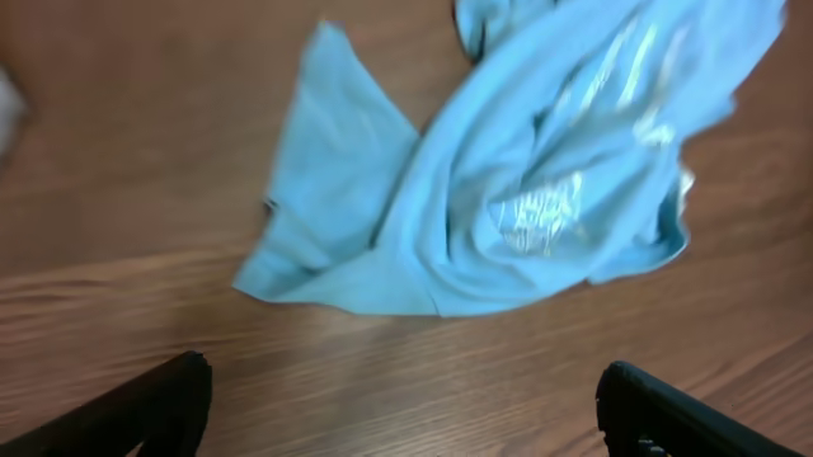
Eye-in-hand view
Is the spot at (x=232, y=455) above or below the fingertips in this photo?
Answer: Below.
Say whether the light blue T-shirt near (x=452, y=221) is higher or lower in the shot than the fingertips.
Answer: Higher.
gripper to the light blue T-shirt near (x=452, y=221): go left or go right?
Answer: Right.
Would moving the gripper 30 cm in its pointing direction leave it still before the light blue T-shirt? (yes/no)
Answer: No.
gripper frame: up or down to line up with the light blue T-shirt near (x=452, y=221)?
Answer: Down.
